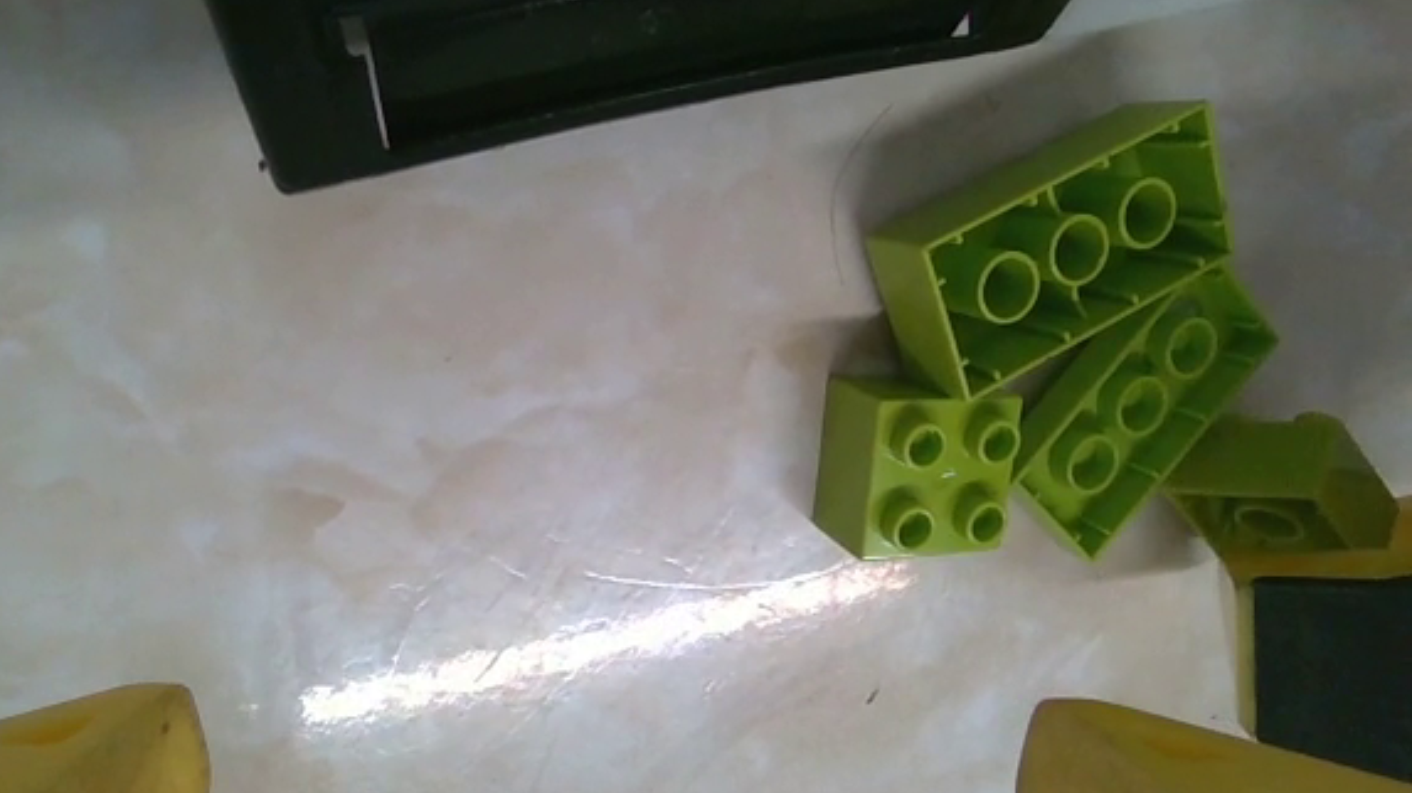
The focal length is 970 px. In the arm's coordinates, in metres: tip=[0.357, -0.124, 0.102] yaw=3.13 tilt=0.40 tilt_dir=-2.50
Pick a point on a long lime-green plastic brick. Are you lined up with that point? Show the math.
Long lime-green plastic brick: at (1085, 230)
Going straight down, the gripper lands at: (458, 478)
Error right in the image ≈ 0.113 m
Error up in the image ≈ 0.045 m
Image right, in the arm's axes = (cos(yaw), sin(yaw)) = (cos(3.13), sin(3.13)) = (-1.000, 0.012)
Image up, in the arm's axes = (-sin(yaw), cos(yaw)) = (-0.012, -1.000)
Move = error right × image right + error up × image up = 0.113 × (-1.000, 0.012) + 0.045 × (-0.012, -1.000) = (-0.114, -0.044) m
Goal = tip + move = (0.357, -0.124) + (-0.114, -0.044) = (0.243, -0.168) m
Distance to move = √((-0.114)² + (-0.044)²) = 0.122 m
Lined up (within 0.02 m)? 0.122 ≥ 0.02, so no
